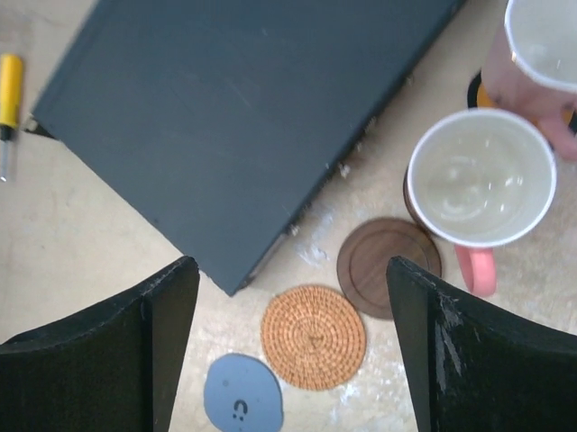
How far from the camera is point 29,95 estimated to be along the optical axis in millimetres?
464

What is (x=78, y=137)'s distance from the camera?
39.0 centimetres

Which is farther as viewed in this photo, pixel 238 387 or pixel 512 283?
pixel 238 387

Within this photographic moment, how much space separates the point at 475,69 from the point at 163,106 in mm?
277

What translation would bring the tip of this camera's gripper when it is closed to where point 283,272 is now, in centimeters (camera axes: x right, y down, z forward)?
(-0.6, 3.6, 22.5)

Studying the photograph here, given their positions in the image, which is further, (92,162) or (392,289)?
(92,162)

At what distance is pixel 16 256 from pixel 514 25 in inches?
21.21

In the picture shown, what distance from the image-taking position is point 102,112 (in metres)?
0.382

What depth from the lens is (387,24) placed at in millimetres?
308

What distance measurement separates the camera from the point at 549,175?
0.220 m

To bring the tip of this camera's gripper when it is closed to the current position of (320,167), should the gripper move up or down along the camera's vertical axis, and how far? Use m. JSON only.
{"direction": "up", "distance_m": 0.057}

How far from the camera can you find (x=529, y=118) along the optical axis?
0.292 m

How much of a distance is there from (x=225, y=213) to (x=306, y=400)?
0.628 feet

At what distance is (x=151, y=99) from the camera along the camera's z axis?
0.367 metres

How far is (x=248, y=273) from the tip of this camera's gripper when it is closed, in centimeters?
19.3

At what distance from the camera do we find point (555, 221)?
311mm

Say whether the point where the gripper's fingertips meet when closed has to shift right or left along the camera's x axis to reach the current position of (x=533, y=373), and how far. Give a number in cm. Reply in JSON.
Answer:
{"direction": "right", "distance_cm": 3.6}

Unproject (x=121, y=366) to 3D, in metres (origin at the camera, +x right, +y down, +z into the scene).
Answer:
(-0.036, 0.033, 0.085)

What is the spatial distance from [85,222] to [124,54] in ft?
0.614

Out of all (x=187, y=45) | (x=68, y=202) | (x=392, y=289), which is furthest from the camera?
(x=68, y=202)

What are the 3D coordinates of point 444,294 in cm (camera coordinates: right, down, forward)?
(4.0, 2.0, 9.9)

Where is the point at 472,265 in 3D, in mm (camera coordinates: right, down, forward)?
(115, 31, 240)

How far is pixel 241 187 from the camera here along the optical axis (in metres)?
0.340

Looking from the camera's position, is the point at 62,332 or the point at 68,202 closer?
the point at 62,332

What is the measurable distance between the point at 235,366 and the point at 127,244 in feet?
0.569

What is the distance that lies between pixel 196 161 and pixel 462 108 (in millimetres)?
236

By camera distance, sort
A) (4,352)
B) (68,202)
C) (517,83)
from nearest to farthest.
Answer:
(4,352) → (517,83) → (68,202)
